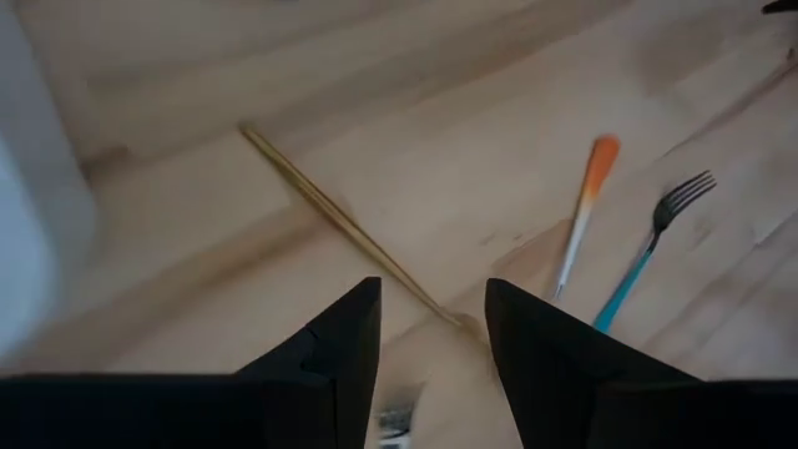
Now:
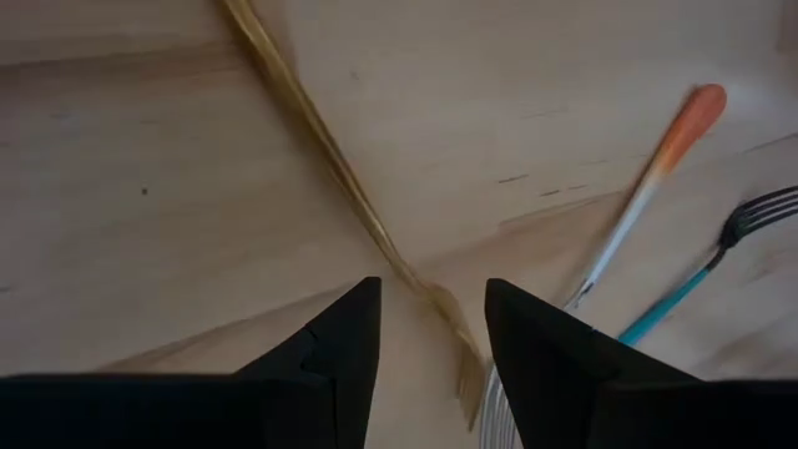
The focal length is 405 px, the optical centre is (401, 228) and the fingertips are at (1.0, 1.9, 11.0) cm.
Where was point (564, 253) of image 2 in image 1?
[539, 270]
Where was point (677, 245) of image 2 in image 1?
[621, 241]
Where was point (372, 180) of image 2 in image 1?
[408, 264]
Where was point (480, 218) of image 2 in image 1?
[478, 265]
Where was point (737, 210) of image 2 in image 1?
[660, 204]
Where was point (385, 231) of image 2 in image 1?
[422, 290]
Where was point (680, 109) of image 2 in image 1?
[589, 157]
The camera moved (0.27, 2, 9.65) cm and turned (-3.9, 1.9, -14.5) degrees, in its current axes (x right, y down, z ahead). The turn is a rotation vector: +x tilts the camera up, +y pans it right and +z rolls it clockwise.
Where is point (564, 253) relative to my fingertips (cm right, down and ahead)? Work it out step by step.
Match in image 1: (539, 270)
Lens distortion: small
Without the rotation = (539, 270) rotated by (3.9, -1.9, 14.5) degrees = (512, 273)
Disparity in x = 512 - 564 = -52 px
Pixels from centre = 512 - 401 = 111 px
Depth = (focal length × move right - pixels from centre × move ahead) / disparity = (405 × 0.27 - 111 × 9.65) / (-52) = (109.35 - 1071.15) / (-52) = -961.8 / (-52) = 18.5 cm
Right of the camera = (x - centre x) × depth / focal length = (564 - 401) × 18.5 / 405 = 7.4 cm
Down from the camera = (y - centre y) × depth / focal length = (253 - 228) × 18.5 / 405 = 1.1 cm
Offset = (right, down, depth) - fingertips = (7.4, 1.1, 18.5) - (1.0, 1.9, 11.0) = (6.4, -0.8, 7.5) cm
Is that point where the fingertips would close? no
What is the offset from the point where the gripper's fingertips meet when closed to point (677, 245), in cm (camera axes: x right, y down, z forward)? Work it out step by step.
Match in image 1: (621, 241)
Lens distortion: small
Without the rotation = (621, 241) rotated by (3.9, -1.9, 14.5) degrees = (597, 266)
Disparity in x = 597 - 677 = -80 px
Pixels from centre = 597 - 401 = 196 px
Depth = (focal length × move right - pixels from centre × move ahead) / disparity = (405 × 0.27 - 196 × 9.65) / (-80) = (109.35 - 1891.4) / (-80) = -1782.05 / (-80) = 22.3 cm
Right of the camera ≈ 15.4 cm
Down from the camera ≈ 0.9 cm
Offset = (right, down, depth) - fingertips = (15.4, 0.9, 22.3) - (1.0, 1.9, 11.0) = (14.4, -1.0, 11.3) cm
Is that point where the fingertips would close? no
